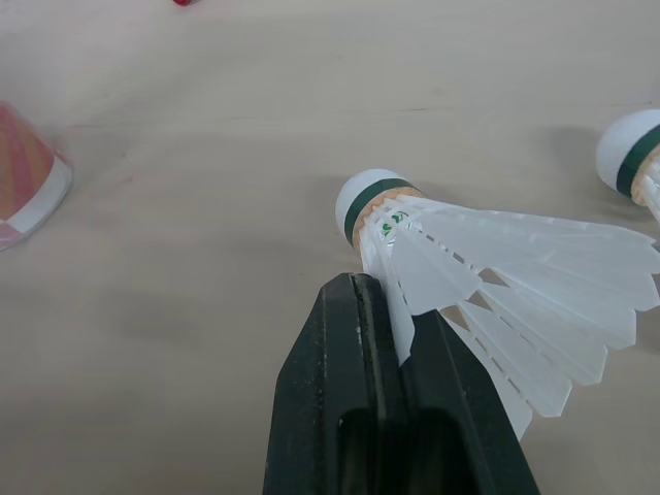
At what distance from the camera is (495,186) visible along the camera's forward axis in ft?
0.464

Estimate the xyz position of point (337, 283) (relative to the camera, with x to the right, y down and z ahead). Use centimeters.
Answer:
(0.1, 0.7, 8.6)

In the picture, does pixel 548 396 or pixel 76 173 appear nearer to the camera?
pixel 548 396

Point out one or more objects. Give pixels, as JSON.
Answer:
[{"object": "white shuttlecock", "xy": [486, 299]}]

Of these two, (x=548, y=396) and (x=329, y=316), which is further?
(x=548, y=396)

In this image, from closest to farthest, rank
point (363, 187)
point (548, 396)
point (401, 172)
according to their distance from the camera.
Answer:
1. point (548, 396)
2. point (363, 187)
3. point (401, 172)

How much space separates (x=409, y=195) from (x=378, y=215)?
0.012 m

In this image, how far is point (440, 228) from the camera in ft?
0.345

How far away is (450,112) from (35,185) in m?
0.177

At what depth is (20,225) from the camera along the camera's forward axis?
0.169 m

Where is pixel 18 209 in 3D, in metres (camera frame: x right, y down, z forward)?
(-0.130, -0.016, 0.166)

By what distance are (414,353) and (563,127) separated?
0.428 ft

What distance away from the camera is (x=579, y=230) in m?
0.110

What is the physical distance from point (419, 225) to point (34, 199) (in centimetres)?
16.3

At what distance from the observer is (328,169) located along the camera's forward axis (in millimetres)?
159

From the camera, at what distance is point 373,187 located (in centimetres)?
11.8

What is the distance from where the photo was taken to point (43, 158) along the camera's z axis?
0.171m

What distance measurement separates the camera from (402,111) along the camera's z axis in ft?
0.565
